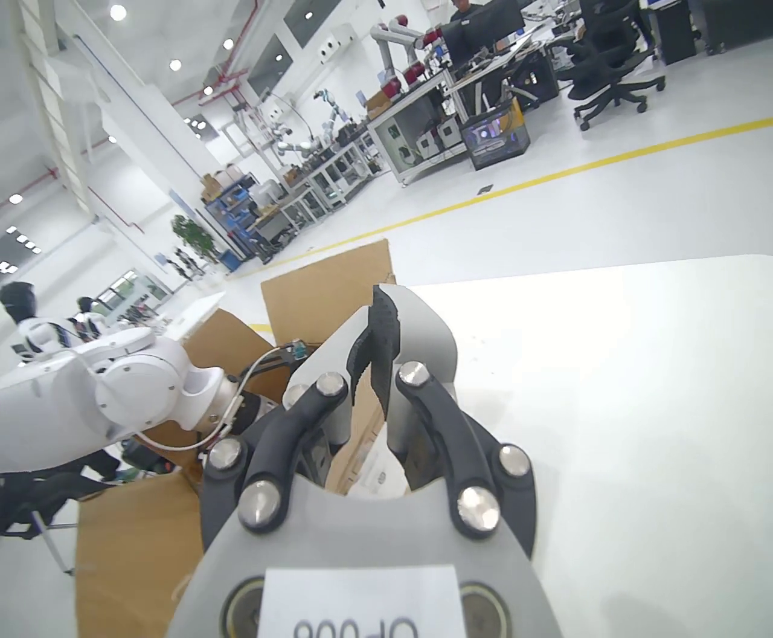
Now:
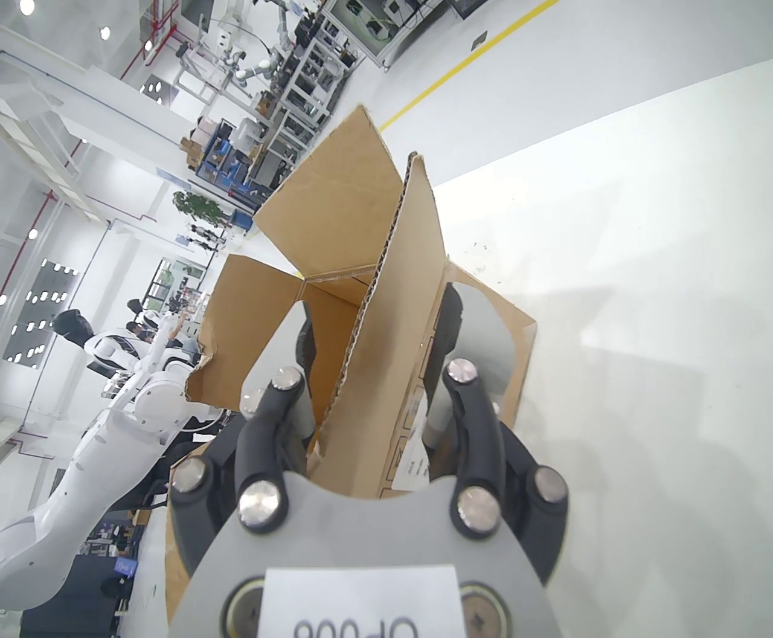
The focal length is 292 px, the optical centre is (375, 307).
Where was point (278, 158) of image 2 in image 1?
[287, 220]
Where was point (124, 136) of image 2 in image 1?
[152, 151]
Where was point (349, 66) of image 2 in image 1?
[373, 173]
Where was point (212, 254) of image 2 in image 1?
[185, 281]
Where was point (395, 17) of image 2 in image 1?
[423, 151]
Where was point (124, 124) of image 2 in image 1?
[157, 142]
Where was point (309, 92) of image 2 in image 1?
[334, 179]
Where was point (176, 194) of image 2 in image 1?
[177, 217]
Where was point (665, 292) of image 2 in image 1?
[627, 407]
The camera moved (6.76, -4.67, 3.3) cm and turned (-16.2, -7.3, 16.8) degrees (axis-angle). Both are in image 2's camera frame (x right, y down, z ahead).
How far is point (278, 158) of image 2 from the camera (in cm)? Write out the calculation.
Match in image 1: (287, 220)
Lens distortion: small
With the camera's turn undone = (287, 220) rotated by (16.2, 7.3, -16.8) degrees = (282, 154)
Shift in x = 282 - 278 = 4 px, too small to triangulate
Depth ~ 515.7 cm
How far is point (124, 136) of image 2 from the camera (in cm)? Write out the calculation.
Match in image 1: (152, 151)
Lens distortion: too large to triangulate
Depth ~ 455.5 cm
